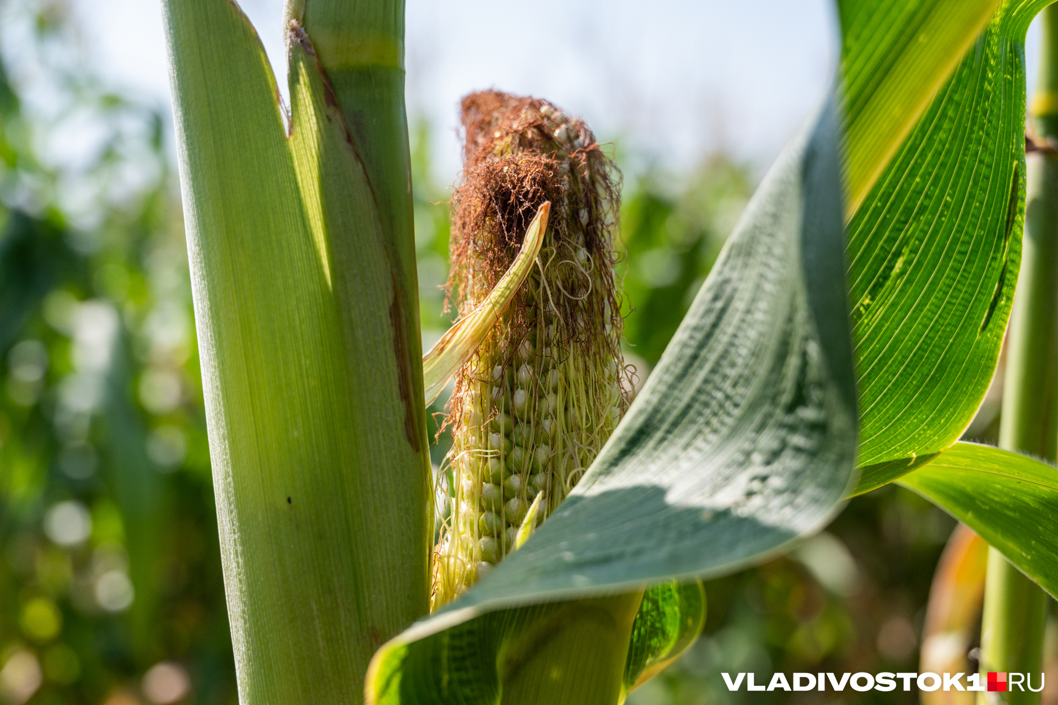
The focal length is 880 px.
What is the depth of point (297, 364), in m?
0.180
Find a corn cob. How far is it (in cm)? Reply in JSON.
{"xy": [538, 336], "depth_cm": 22.4}
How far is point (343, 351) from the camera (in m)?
0.181
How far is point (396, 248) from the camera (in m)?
0.188
